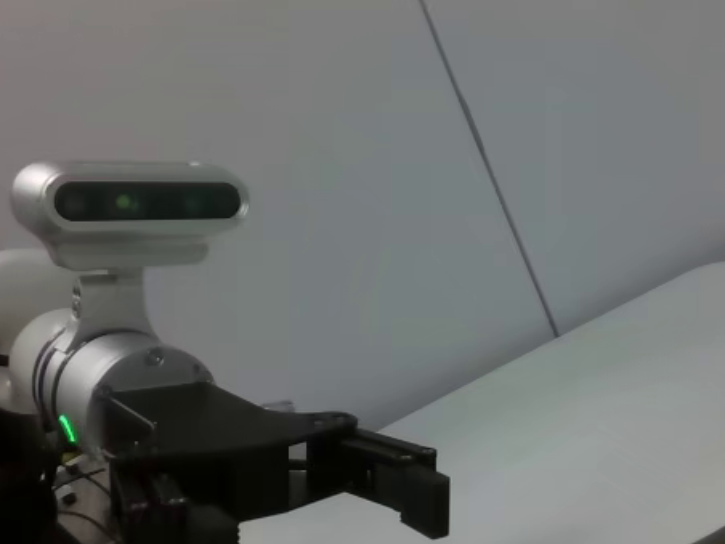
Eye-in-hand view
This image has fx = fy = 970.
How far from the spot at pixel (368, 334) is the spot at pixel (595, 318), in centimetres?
Around 20.6 cm

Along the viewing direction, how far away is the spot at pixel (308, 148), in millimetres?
Around 838 mm

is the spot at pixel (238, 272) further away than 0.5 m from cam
Yes

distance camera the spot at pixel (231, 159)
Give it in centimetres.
Around 82.9 cm

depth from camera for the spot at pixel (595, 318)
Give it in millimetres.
Around 869 mm

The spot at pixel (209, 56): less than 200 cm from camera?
Yes

